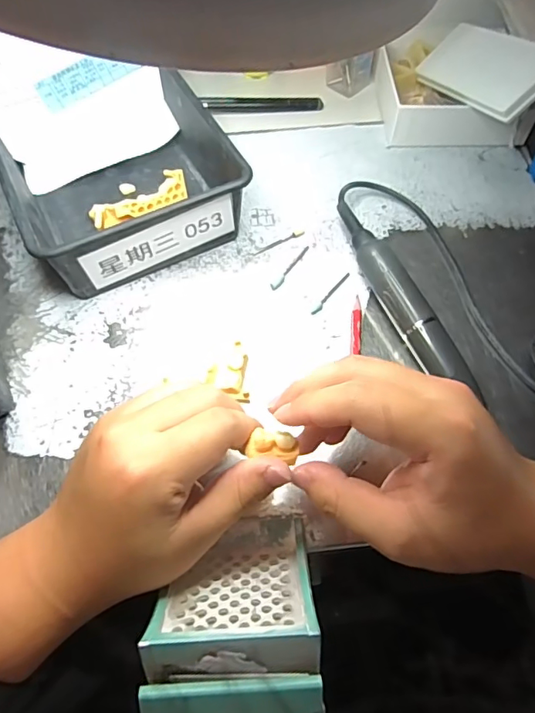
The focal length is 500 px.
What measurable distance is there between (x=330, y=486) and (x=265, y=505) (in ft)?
0.264

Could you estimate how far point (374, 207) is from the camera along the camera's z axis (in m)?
0.416

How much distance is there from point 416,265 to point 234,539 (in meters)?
0.243

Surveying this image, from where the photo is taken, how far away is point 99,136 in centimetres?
43.4

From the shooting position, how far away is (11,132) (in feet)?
1.321

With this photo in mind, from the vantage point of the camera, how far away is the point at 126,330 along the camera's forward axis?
36.3cm

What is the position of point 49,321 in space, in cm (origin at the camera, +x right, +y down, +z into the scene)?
(-15.9, -2.6, 36.8)

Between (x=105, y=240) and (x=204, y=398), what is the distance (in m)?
0.139

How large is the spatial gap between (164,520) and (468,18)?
50.4 centimetres

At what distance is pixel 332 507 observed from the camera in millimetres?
231

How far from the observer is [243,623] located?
22.9 centimetres

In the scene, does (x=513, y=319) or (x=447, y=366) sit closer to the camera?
(x=447, y=366)

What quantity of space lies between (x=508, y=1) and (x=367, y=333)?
33.0cm

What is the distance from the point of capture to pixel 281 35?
0.124 meters

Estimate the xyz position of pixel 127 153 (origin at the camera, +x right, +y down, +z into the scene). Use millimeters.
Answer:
(-125, -182, 445)

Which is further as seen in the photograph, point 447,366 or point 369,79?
point 369,79

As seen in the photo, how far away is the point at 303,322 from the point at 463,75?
269 millimetres

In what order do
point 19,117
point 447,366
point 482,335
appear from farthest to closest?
1. point 19,117
2. point 482,335
3. point 447,366

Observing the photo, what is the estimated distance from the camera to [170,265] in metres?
0.390

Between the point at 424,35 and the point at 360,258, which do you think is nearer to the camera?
the point at 360,258

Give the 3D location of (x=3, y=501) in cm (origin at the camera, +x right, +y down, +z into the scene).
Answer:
(-16.0, 8.8, 30.7)

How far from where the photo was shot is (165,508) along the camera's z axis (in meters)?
0.222

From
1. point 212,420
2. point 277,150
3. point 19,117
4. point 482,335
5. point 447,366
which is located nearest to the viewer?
point 212,420
